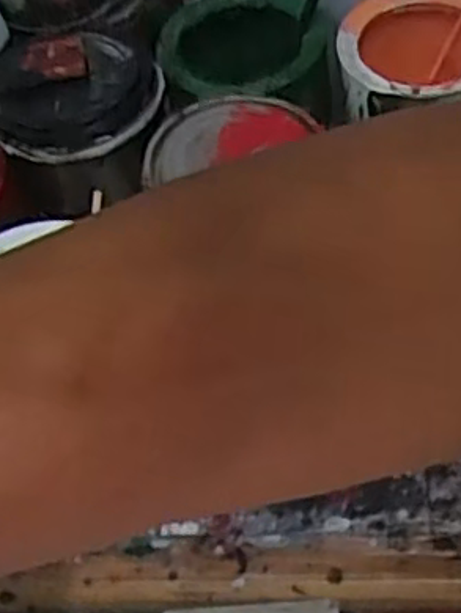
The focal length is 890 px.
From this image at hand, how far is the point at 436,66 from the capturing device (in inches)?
25.48

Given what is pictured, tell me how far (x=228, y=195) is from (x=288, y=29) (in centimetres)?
52.7

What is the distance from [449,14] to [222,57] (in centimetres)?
19.3

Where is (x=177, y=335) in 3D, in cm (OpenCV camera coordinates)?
(-0.9, 0.5, 14.9)

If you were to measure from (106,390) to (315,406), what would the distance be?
0.043 meters

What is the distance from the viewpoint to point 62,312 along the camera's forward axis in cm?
14.6

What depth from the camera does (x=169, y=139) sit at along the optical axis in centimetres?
55.1

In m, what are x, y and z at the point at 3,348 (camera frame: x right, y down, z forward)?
(-0.034, 0.006, 0.138)

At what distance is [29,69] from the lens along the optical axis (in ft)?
1.983

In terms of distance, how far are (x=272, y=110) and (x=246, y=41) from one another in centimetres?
16.6

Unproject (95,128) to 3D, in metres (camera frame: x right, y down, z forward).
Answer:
(-0.082, -0.110, 0.571)

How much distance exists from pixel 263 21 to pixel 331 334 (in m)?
0.547

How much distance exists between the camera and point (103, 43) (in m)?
0.605

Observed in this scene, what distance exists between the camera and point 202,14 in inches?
26.25

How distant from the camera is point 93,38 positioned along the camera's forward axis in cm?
60.8

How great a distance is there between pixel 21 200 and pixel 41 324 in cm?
48.4

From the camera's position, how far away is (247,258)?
0.161 m

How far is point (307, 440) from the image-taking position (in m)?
0.169
